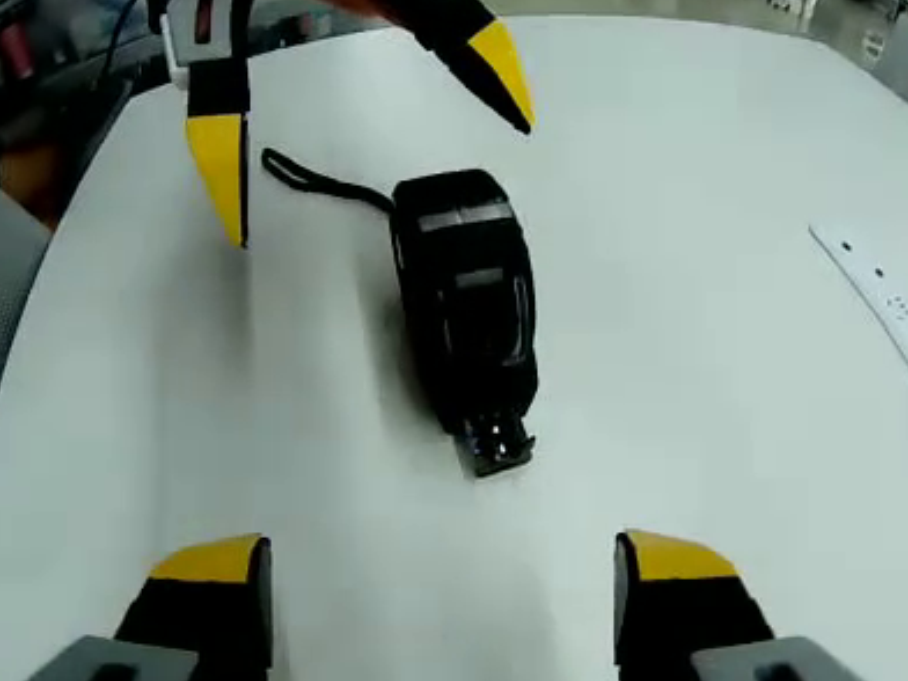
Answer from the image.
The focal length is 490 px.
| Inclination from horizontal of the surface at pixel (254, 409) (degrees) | 0 |
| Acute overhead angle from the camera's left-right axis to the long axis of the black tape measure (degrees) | 57 |
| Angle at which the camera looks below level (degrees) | 55 |
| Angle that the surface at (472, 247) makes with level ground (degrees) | 27 |
